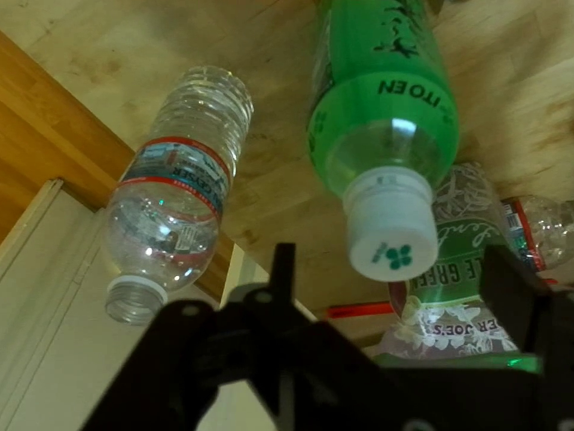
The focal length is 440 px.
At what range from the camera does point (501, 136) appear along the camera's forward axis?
0.349 m

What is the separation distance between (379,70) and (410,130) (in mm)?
28

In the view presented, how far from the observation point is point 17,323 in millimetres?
1451

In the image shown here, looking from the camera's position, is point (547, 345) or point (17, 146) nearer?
point (547, 345)

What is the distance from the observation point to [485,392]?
0.283 feet

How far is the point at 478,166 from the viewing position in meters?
0.364

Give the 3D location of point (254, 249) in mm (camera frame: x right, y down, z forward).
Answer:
(-35, 36, 475)

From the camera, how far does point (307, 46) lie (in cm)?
31.2

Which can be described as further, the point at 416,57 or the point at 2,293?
the point at 2,293

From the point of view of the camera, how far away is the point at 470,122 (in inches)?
13.51

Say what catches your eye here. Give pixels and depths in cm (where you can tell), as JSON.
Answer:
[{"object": "white cap", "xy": [393, 234], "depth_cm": 13.5}, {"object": "printed plastic bag", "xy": [459, 281], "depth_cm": 27.6}, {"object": "green bottle", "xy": [383, 120], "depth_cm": 15.9}, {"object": "clear bottle", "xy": [175, 191]}]

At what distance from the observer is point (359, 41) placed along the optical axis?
7.47 inches

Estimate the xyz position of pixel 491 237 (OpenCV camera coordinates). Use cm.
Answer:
(13.7, 1.5, 28.8)

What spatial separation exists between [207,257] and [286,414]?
0.163 meters

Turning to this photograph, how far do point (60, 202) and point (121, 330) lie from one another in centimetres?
54.9

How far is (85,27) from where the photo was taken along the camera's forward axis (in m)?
0.318

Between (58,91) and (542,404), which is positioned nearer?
(542,404)

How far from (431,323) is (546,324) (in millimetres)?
177
